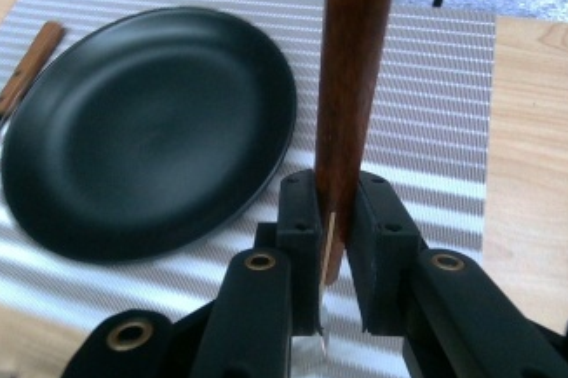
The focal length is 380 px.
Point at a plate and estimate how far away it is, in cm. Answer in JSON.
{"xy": [147, 126], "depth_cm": 28.7}
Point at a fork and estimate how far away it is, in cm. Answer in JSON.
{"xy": [352, 82], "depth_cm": 7.0}
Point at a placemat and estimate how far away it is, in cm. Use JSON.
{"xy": [438, 108], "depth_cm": 26.7}
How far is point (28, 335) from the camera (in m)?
0.240
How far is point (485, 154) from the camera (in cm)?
24.8
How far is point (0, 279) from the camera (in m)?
0.258
